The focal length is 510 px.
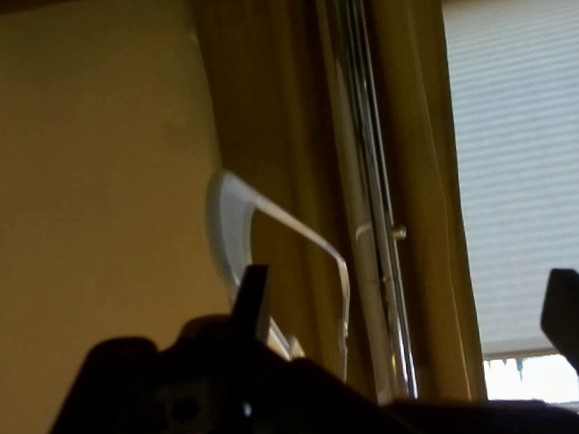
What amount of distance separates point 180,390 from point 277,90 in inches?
41.42

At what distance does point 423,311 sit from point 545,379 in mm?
390

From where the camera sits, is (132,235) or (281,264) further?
(132,235)

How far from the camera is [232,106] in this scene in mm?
1196

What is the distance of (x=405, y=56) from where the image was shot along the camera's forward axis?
1033 mm

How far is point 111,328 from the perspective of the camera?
138.4cm

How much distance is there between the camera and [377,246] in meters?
0.32

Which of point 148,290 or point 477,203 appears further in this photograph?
point 148,290

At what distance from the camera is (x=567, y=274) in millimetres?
145

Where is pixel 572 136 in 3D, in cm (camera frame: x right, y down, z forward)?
(61.1, -17.3, 108.4)

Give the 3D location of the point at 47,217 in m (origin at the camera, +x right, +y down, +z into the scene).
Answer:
(-0.675, 0.001, 1.462)

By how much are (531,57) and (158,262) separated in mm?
1034

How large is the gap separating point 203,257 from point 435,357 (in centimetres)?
65.0

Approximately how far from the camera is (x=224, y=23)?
1.23m

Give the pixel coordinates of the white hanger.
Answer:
[231,217]

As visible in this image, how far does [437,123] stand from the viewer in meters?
1.04

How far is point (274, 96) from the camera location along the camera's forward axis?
112.3cm

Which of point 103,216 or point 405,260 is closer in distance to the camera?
point 405,260
